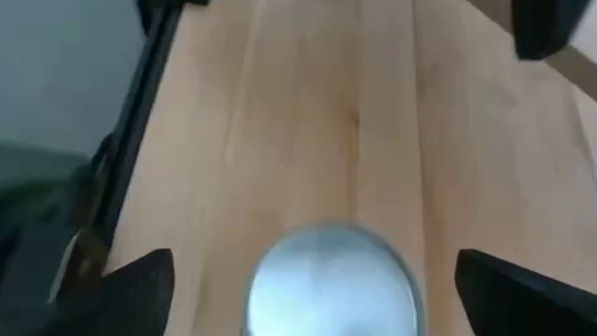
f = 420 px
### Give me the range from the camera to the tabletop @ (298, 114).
31.1 cm

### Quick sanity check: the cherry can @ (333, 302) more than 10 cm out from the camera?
yes

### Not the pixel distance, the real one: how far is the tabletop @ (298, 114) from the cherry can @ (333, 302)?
18.5 cm

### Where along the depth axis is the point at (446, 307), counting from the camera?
25.5 cm

